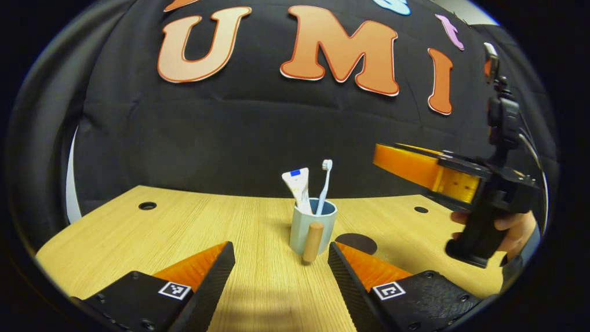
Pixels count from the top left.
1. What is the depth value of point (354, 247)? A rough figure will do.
35 cm.
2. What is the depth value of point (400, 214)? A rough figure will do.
52 cm.
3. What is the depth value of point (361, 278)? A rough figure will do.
9 cm.
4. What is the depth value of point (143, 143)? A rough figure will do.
44 cm.
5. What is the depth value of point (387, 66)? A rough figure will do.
45 cm.
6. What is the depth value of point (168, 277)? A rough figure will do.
7 cm.
